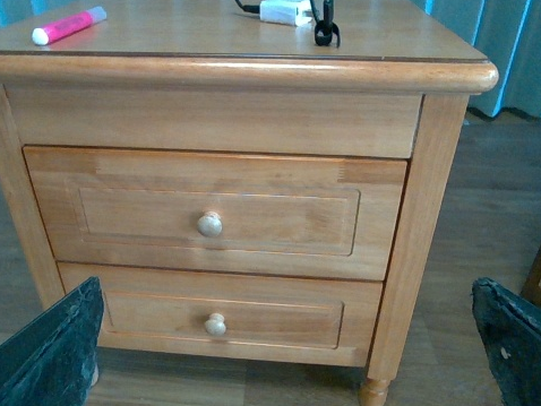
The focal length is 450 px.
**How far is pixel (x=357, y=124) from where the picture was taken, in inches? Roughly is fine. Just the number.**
16

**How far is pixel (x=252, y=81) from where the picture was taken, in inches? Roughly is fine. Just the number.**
15

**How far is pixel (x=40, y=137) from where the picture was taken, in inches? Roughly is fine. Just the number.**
17

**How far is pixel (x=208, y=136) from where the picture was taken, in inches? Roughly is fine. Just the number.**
16

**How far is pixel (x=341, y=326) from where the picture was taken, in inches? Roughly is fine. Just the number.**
21

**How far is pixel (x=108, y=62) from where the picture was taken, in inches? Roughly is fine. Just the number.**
14

